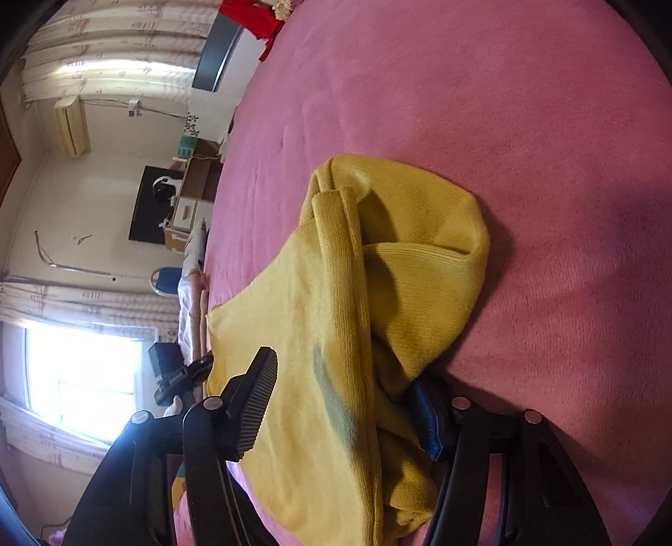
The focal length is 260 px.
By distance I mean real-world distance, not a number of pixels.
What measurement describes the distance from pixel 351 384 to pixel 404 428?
26 millimetres

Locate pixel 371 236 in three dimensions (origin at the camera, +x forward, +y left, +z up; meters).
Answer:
(0.098, -0.013, 0.014)

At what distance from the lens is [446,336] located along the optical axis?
75 mm

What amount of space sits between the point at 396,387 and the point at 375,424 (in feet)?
0.05

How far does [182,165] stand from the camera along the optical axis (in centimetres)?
189.5

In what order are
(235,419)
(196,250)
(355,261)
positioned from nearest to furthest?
(235,419)
(355,261)
(196,250)

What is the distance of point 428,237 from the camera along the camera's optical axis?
0.08 meters

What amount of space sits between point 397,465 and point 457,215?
86 mm

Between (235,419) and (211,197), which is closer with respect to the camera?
(235,419)

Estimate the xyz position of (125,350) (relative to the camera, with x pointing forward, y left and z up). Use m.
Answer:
(1.604, 1.782, -0.631)

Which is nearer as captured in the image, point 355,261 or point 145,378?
point 355,261

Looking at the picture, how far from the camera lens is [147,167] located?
1.77 m

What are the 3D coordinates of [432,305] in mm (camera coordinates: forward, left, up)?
(77, -30, -10)

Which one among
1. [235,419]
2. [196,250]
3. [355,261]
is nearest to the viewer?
[235,419]

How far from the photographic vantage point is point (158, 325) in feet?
5.23

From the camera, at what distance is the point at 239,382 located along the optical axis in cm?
8.2

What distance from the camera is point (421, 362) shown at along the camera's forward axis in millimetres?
78

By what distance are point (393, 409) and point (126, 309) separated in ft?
7.05

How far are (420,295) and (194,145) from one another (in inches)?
93.89

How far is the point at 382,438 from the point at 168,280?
177.4 centimetres

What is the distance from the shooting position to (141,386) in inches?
63.67

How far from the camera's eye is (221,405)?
6.6cm
